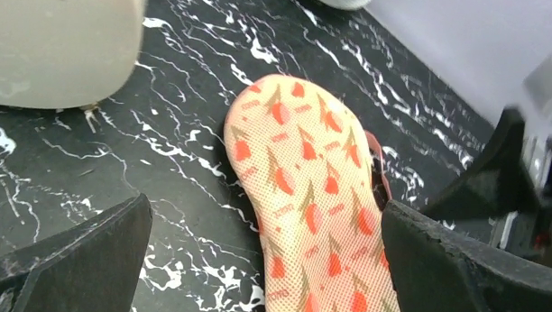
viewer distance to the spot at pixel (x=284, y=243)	353 millimetres.
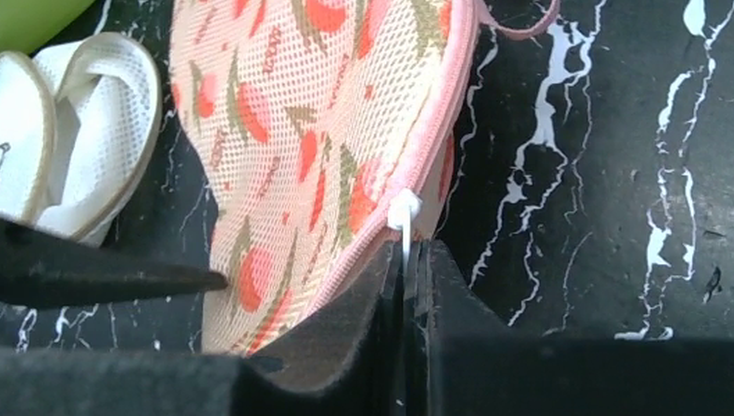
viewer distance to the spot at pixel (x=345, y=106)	225 millimetres.
